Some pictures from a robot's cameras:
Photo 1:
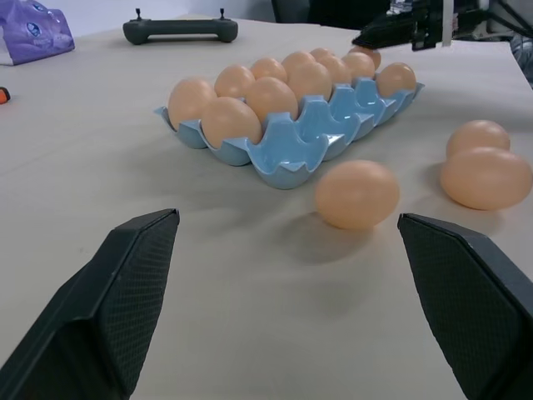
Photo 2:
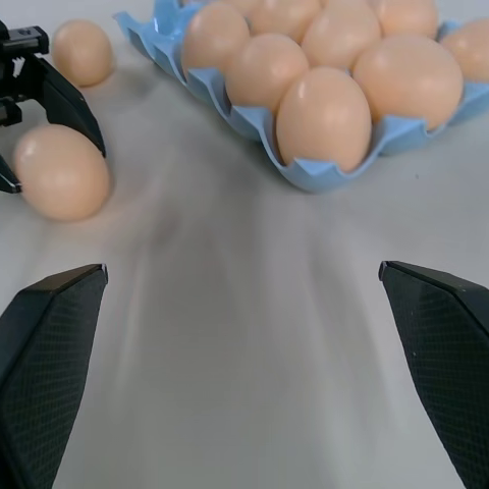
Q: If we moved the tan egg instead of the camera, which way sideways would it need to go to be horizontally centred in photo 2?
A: Right.
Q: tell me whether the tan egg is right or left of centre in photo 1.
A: Right.
